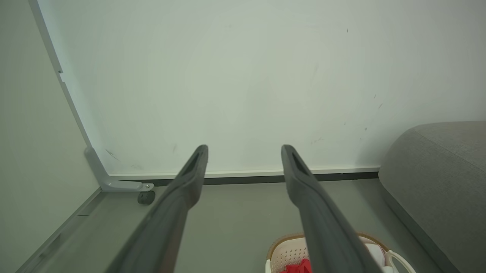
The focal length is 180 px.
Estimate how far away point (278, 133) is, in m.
0.69
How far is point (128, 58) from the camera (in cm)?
54.9
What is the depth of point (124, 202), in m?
0.70
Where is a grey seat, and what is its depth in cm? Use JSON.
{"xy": [433, 171], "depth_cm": 45.9}
